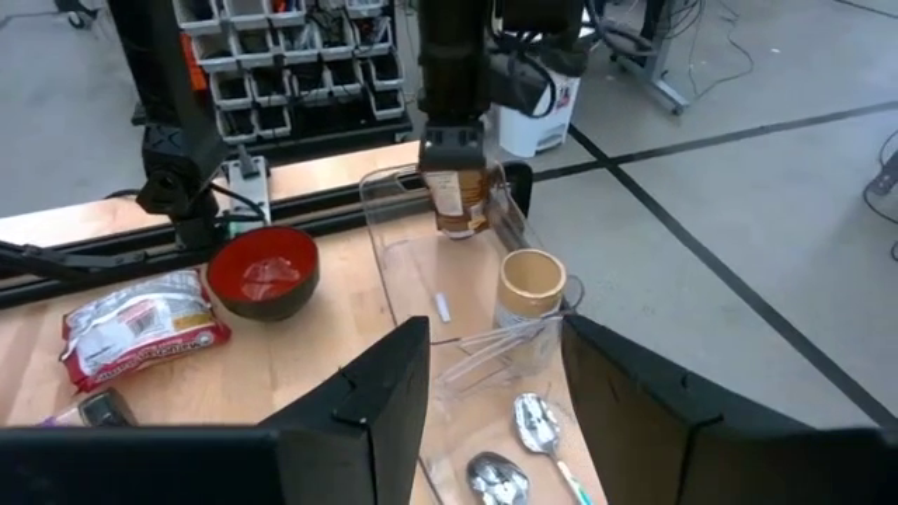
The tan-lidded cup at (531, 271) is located 30.2 centimetres from the end effector's fingertips.
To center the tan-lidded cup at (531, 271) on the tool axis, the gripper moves 6.0 centimetres right and 10.0 centimetres down.
